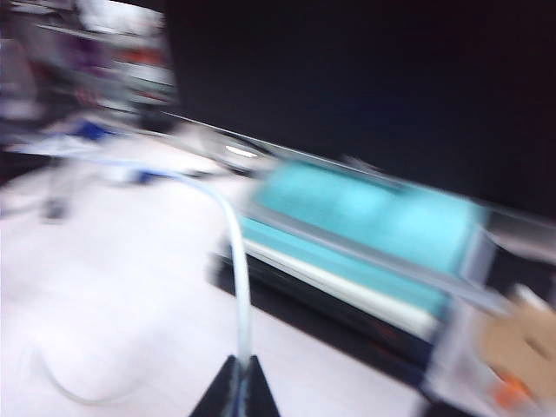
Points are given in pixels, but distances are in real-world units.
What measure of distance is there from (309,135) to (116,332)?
1.081 feet

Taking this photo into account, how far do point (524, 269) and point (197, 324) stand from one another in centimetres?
42.8

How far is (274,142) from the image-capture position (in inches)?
17.65

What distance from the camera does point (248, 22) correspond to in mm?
369

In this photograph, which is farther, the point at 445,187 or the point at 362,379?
the point at 362,379

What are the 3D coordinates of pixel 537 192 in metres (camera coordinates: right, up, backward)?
(0.216, 0.013, -0.337)

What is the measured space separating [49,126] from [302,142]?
2.116ft

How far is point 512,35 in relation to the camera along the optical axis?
0.277 metres

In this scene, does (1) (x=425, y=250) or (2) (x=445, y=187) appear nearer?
(2) (x=445, y=187)

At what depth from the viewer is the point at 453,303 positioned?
1.397 ft

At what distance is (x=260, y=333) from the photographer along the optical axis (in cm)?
47.5

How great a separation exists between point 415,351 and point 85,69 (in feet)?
2.679

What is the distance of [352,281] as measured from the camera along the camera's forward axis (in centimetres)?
43.7

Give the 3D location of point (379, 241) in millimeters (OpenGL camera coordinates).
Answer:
(108, -39, -443)

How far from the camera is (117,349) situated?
46.5cm

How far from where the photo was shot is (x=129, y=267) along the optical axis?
55.3cm

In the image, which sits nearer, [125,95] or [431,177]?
[431,177]

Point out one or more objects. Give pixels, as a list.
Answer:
- cable (236,252)
